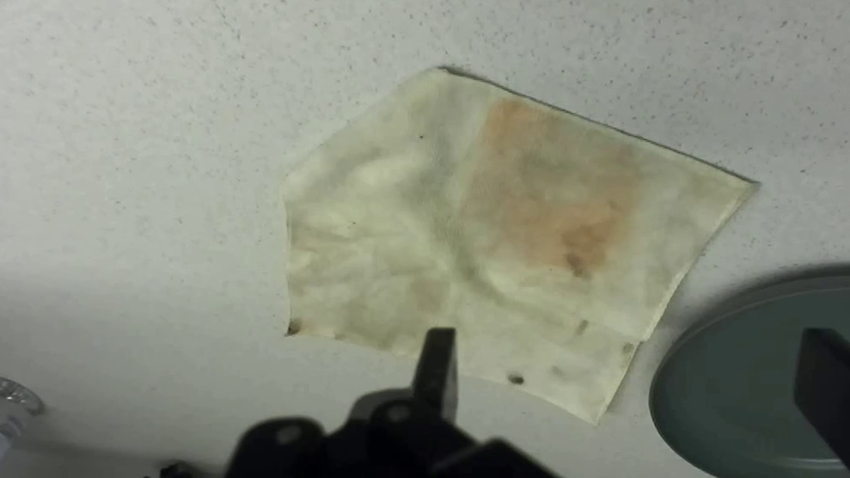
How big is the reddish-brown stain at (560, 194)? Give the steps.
Actual size ~ 10.4 cm
Edges: (479, 167), (630, 217)
Size in pixels = sqrt((630 - 479)**2 + (217 - 167)**2) = 159 px
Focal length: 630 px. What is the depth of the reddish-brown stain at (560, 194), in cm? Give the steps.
Depth = focal length * actual size / size in pixels = 630 * 10.4 / 159 = 41.2 cm
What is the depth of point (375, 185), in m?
0.435
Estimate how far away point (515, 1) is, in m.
0.330
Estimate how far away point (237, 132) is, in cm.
42.4
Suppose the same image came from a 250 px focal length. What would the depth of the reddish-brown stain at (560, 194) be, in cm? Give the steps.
Depth = focal length * actual size / size in pixels = 250 * 10.4 / 159 = 16.4 cm
